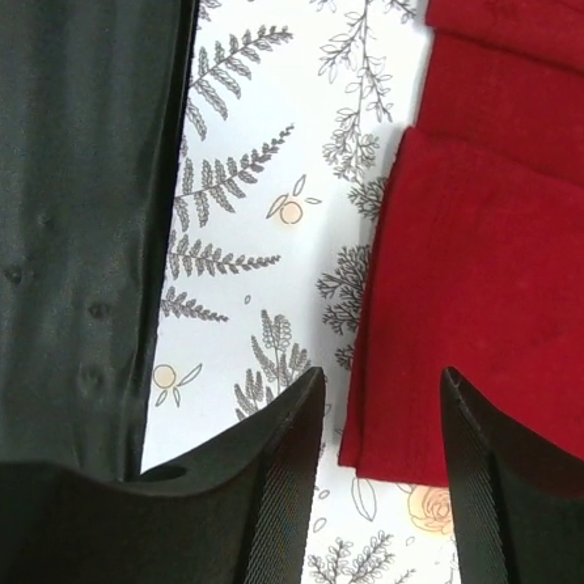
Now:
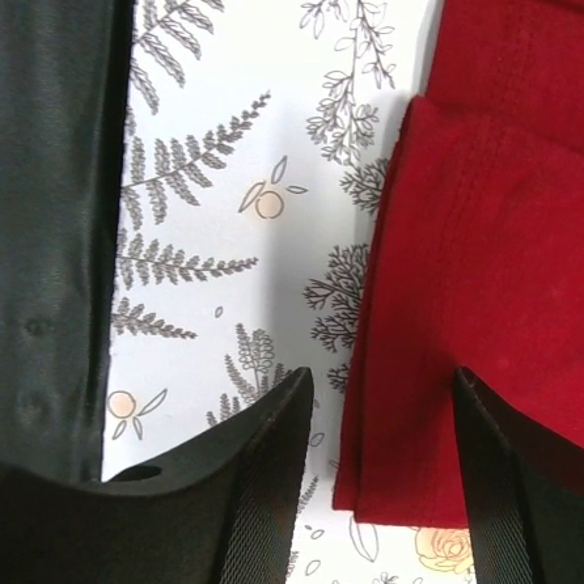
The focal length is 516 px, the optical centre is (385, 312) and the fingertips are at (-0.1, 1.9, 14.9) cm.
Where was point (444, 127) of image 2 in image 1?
[430, 151]
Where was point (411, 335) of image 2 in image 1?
[404, 319]
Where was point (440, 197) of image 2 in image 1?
[427, 206]
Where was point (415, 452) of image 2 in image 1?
[407, 419]
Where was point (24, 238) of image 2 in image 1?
[93, 237]
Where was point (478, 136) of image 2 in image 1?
[457, 158]
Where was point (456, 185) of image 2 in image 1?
[440, 197]
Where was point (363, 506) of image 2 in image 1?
[364, 463]
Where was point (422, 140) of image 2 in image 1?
[412, 162]
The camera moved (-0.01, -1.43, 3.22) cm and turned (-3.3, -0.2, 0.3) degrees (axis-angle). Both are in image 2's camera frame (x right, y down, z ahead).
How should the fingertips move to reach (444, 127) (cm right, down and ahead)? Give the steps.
Same point in image 1: (430, 151)
Lens distortion: small
Without the rotation = (430, 151) rotated by (3.3, 0.2, -0.3) degrees = (432, 117)
Parallax in x = 432 − 444 = -12 px
Pixels from centre = 432 − 385 = 47 px
Depth = (focal length × move right − pixels from centre × move ahead) ÷ parallax = (516 × (-0.01) − 47 × 3.22) ÷ (-12) = (-5.16 − 151.34) ÷ (-12) = -156.5 ÷ (-12) = 13.0 cm
Right of the camera = (x − centre x) × depth ÷ focal length = (444 − 385) × 13.0 ÷ 516 = 1.5 cm
Down from the camera = (y − centre y) × depth ÷ focal length = (127 − 312) × 13.0 ÷ 516 = -4.7 cm
Offset = (right, down, depth) − fingertips = (1.5, -4.7, 13.0) − (-0.1, 1.9, 14.9) = (1.6, -6.6, -1.9) cm
If I closed now, would that point be between the fingertips? no
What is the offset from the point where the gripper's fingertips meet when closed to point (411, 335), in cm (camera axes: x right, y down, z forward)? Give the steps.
Same point in image 1: (404, 319)
Lens distortion: small
Without the rotation = (404, 319) rotated by (3.3, 0.2, -0.3) degrees = (406, 289)
Parallax in y = 289 − 335 = -46 px
Pixels from centre = 289 − 312 = -23 px
Depth = (focal length × move down − pixels from centre × move ahead) ÷ parallax = (516 × (-1.43) − (-23) × 3.22) ÷ (-46) = (-737.88 − (-74.06)) ÷ (-46) = -663.82 ÷ (-46) = 14.4 cm
Right of the camera = (x − centre x) × depth ÷ focal length = (411 − 385) × 14.4 ÷ 516 = 0.7 cm
Down from the camera = (y − centre y) × depth ÷ focal length = (335 − 312) × 14.4 ÷ 516 = 0.6 cm
Offset = (right, down, depth) − fingertips = (0.7, 0.6, 14.4) − (-0.1, 1.9, 14.9) = (0.8, -1.3, -0.5) cm
If I closed now, would that point be between the fingertips? maybe
